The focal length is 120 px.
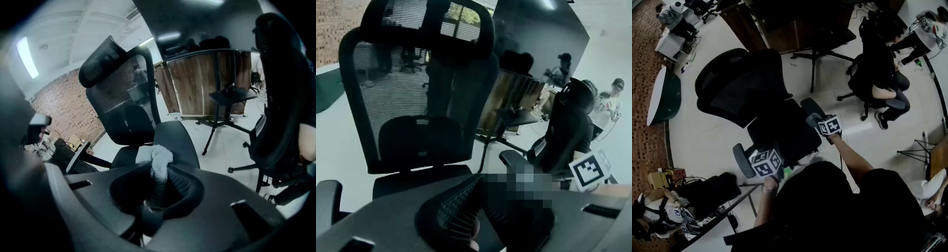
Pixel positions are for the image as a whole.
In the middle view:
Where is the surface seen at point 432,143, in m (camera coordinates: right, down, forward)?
(-0.148, 0.063, 0.406)

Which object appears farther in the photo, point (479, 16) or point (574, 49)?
point (574, 49)

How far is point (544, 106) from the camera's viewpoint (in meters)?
2.222

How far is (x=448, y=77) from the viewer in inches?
11.98

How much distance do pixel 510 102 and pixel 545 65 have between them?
1.469ft

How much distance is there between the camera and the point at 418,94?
30.3cm

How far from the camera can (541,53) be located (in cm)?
67.5

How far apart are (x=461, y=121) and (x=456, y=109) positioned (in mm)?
48

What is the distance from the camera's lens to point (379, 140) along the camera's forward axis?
1.049 ft

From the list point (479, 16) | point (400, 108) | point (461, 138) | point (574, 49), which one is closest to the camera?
point (479, 16)

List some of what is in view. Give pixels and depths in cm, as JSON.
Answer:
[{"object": "seat", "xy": [416, 180], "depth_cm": 44.5}]

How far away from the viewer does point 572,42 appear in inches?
25.43

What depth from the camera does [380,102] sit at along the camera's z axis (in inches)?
10.60

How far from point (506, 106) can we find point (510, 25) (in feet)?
2.234

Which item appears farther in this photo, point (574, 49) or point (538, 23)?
point (574, 49)

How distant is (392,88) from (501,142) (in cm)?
135.3

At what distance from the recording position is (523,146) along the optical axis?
156.0cm

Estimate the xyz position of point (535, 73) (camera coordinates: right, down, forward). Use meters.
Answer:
(0.484, -0.411, 0.784)
